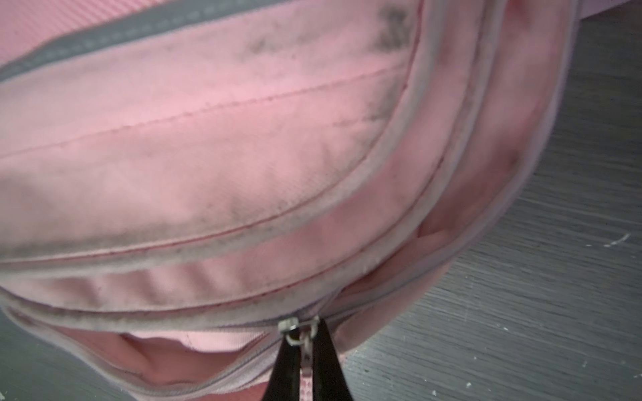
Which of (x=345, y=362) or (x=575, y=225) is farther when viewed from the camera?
(x=345, y=362)

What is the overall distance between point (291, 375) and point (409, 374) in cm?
12.6

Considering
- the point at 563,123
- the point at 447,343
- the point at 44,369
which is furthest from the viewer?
the point at 44,369

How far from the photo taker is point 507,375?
0.14 meters

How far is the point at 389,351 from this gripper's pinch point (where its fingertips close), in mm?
90

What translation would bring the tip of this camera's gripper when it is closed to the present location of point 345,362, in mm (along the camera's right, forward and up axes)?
(27, 63, -56)

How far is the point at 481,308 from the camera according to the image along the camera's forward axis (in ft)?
0.45

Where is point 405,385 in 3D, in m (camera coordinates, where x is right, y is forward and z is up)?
(0.064, 0.150, -0.116)

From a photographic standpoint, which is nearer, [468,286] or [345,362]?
[468,286]

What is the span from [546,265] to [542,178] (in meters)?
0.05

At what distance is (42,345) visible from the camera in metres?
0.22

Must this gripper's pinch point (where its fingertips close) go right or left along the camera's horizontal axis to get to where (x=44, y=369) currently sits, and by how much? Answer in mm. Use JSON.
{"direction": "left", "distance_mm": 264}

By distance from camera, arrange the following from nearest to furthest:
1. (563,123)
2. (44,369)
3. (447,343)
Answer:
(563,123) → (447,343) → (44,369)

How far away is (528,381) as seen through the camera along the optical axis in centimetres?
13.4

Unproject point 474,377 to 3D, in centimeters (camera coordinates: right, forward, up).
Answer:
(10.4, 14.0, -10.3)

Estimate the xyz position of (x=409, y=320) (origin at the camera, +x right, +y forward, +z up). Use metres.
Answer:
(0.065, 0.146, -0.072)

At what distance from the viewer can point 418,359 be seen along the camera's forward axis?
14.7 cm

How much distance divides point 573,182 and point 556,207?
0.047 ft

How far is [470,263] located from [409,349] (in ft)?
0.21

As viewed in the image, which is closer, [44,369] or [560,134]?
[560,134]

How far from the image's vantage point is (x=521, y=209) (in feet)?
0.42

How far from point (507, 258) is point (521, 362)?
0.196 feet

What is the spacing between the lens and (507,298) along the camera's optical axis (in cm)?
13.3

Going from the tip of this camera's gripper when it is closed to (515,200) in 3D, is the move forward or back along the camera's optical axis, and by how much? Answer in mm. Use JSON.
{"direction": "forward", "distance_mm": 33}

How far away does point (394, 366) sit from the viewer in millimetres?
151

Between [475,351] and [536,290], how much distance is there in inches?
1.91

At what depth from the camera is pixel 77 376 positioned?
216mm
